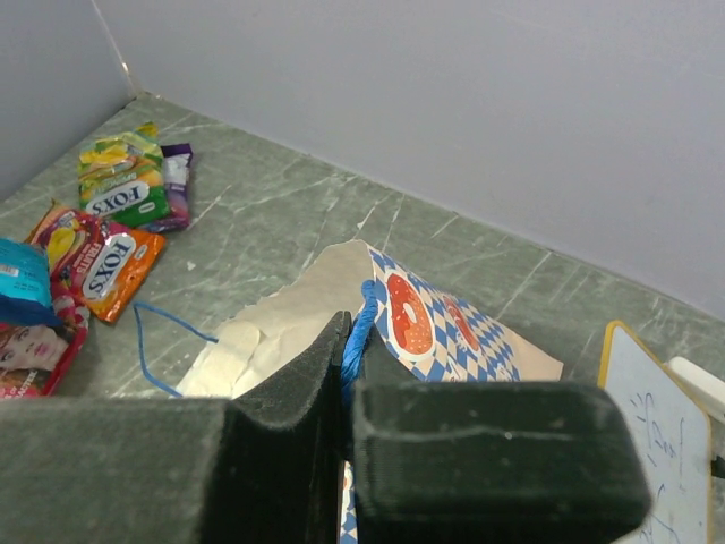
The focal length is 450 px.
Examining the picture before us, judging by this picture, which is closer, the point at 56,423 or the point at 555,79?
the point at 56,423

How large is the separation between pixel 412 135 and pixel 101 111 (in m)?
0.585

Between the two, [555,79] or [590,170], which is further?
[590,170]

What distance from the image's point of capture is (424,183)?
0.694m

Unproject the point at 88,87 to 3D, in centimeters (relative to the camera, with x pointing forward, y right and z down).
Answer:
(76.3, -48.9, -31.3)

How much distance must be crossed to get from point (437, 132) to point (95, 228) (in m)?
0.486

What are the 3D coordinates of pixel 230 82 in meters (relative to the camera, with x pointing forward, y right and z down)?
(0.714, -0.227, -0.301)

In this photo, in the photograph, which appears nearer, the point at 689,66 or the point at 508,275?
the point at 689,66

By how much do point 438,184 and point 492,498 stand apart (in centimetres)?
66.7

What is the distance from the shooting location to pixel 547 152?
55.4 centimetres

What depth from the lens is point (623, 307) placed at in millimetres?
625

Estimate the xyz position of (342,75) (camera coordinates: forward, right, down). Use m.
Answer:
(0.607, -0.039, -0.264)

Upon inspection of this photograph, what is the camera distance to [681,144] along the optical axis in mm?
471

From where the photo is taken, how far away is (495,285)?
0.634 m

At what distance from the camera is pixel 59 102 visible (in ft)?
2.381

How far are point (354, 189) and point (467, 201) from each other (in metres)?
0.180

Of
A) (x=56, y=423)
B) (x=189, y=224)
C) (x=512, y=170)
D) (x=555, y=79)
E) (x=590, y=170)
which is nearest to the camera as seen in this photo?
(x=56, y=423)

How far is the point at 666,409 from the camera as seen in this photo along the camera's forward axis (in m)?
0.469

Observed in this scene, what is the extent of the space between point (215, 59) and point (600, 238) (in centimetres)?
63.7

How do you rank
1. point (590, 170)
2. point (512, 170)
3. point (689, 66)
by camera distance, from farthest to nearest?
point (512, 170) > point (590, 170) > point (689, 66)

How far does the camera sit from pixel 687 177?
0.496m

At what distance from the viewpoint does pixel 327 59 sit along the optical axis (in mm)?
597

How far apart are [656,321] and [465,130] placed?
37.6 cm
